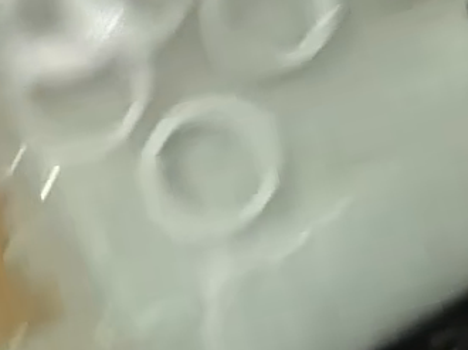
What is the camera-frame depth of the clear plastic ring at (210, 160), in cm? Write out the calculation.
Opposite edges: (210, 95), (210, 242)
True size across the view ~ 5.7 cm
Size in pixels = 242 - 95 = 147 px
Focal length ~ 900 px
Distance = focal length * true size / size in pixels = 900 * 5.7 / 147 = 34.9 cm
